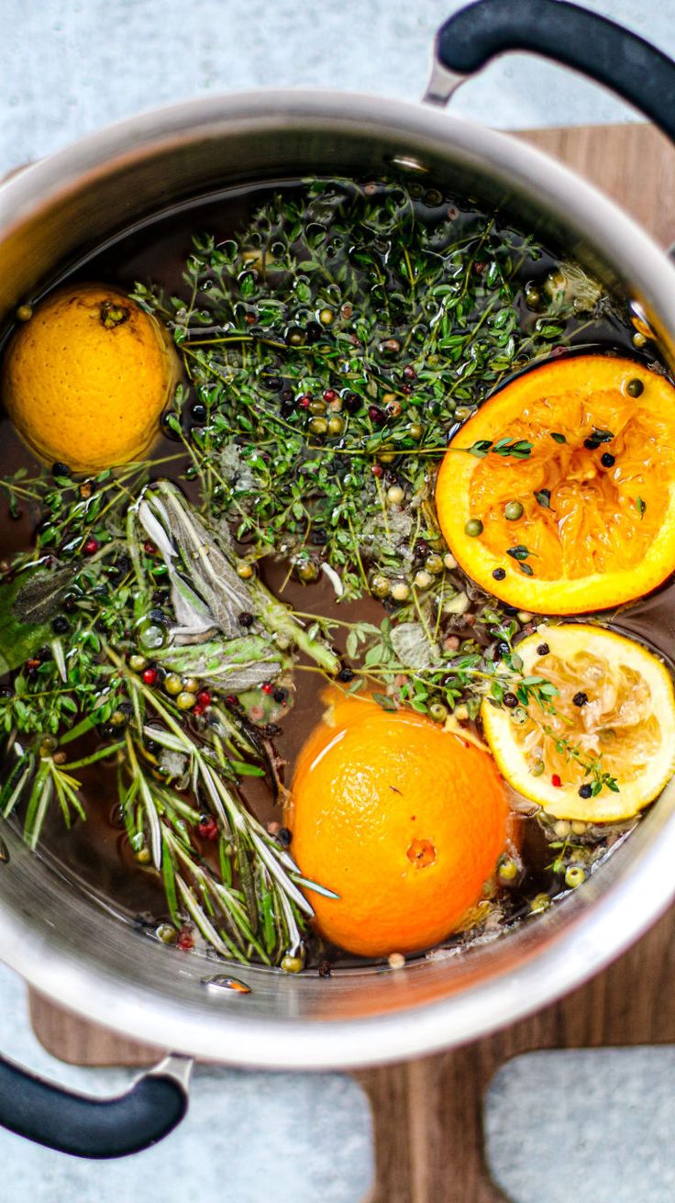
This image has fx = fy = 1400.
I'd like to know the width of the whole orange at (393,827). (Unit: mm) Around 68 mm across.
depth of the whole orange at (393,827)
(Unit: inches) Its depth is about 17.0 in.
